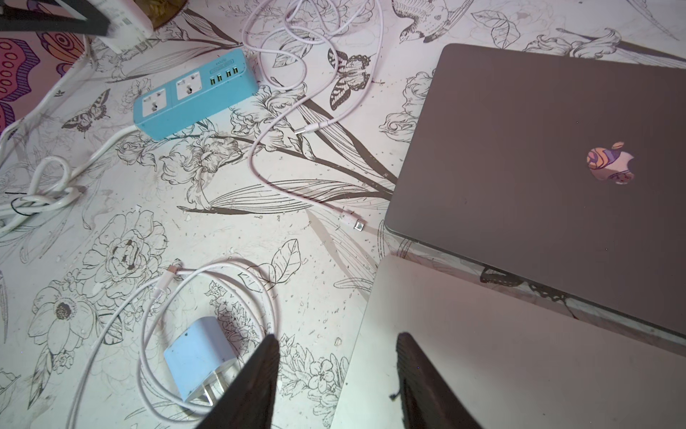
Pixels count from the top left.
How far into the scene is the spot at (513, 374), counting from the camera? About 6.6 in.
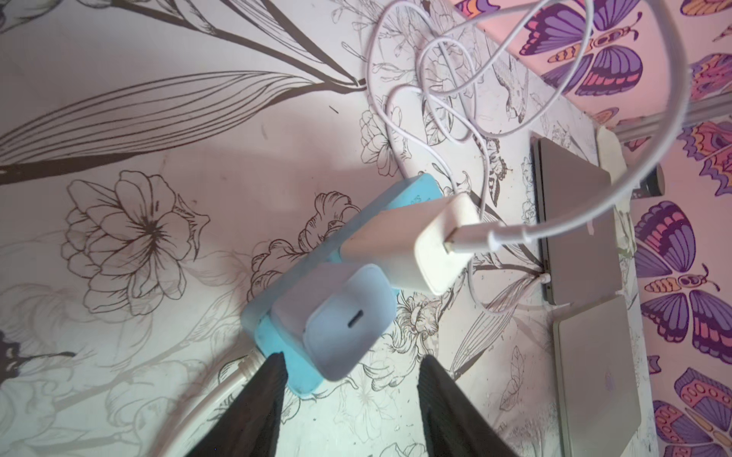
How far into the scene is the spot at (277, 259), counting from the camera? About 6.2 in.
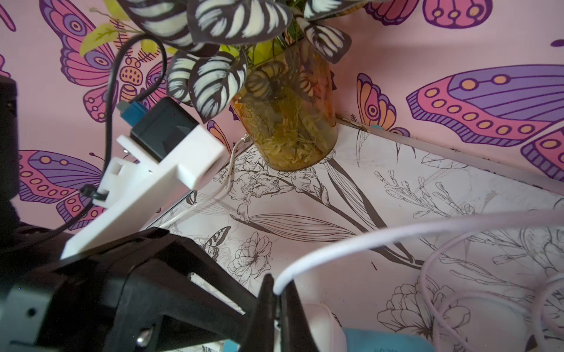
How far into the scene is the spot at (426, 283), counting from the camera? About 6.8 in.
